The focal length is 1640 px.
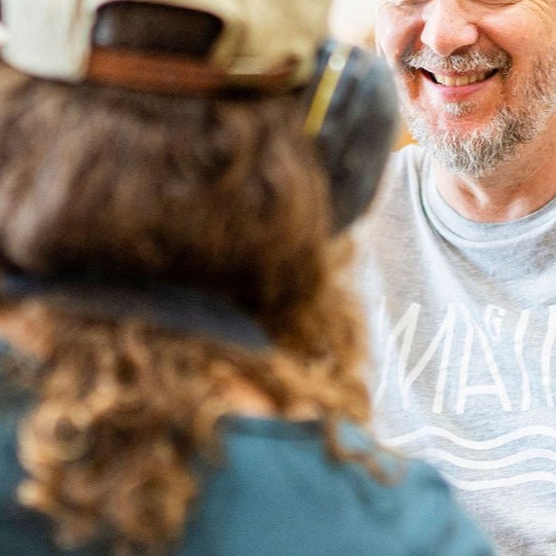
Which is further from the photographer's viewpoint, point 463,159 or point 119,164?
point 463,159

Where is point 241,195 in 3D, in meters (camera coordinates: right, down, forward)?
(-0.02, -0.05, 0.89)

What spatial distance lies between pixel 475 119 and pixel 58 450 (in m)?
0.90

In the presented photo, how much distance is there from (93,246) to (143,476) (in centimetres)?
12

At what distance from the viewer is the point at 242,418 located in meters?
0.89

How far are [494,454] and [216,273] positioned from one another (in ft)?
2.44

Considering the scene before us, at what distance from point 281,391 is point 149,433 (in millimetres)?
85

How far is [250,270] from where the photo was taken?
917 mm

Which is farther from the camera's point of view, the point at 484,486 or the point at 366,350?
the point at 484,486

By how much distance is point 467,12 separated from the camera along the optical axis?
1.68 metres

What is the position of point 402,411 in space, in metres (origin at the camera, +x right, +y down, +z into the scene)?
(0.13, 0.13, 1.65)

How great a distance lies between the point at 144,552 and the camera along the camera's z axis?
0.87m

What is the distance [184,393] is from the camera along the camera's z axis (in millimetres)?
876

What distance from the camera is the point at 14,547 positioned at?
0.88 meters

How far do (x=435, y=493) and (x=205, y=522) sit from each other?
0.45 ft

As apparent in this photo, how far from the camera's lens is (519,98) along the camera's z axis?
5.46 feet

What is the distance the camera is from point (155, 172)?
880 mm

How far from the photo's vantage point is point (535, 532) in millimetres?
1548

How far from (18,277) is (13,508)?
5.1 inches

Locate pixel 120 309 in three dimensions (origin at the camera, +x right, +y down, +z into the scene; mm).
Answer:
(-85, 17, 889)
